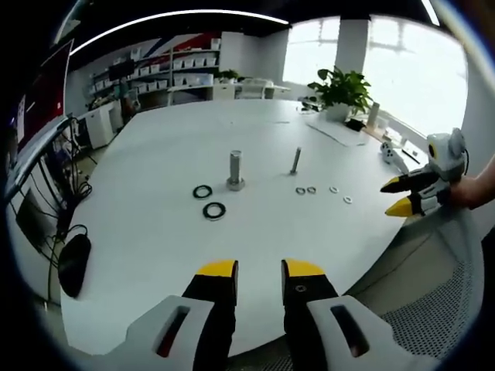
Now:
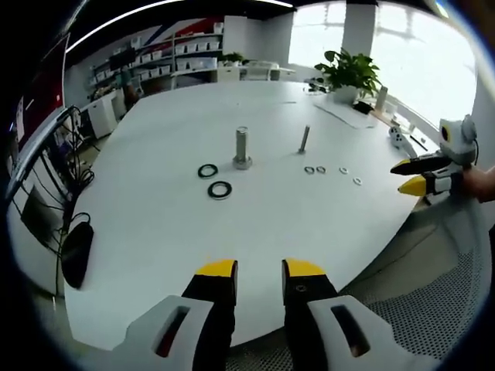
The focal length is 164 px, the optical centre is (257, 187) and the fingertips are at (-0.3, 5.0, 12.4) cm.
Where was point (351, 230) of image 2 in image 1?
[342, 247]
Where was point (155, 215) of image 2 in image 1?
[151, 232]
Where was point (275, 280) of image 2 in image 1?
[272, 293]
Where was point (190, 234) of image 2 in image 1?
[186, 252]
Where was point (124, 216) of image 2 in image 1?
[121, 230]
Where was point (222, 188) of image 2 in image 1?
[217, 208]
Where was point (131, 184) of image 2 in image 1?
[127, 199]
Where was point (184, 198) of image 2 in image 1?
[179, 217]
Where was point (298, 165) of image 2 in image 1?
[290, 186]
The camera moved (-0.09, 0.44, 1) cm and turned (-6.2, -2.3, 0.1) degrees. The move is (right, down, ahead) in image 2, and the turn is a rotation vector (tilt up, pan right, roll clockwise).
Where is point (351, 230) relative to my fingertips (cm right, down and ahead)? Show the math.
Match in image 1: (342, 247)
Lens distortion: too large to triangulate
Depth by eye ~ 20.0 cm
Right of the camera ~ 13.4 cm
Down from the camera ~ 6.1 cm
From the fingertips = (right, down, depth) - fingertips = (13.4, 6.1, 20.0) - (-0.3, 5.0, 12.4) = (13.7, 1.1, 7.6) cm
If I closed now, would that point be between the fingertips? no
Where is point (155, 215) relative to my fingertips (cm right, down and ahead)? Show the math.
Match in image 1: (151, 232)
Lens distortion: too large to triangulate
Depth by eye ~ 19.6 cm
Right of the camera ~ -14.4 cm
Down from the camera ~ 3.8 cm
From the fingertips = (right, down, depth) - fingertips = (-14.4, 3.8, 19.6) - (-0.3, 5.0, 12.4) = (-14.1, -1.2, 7.2) cm
If I closed now, would that point be between the fingertips? no
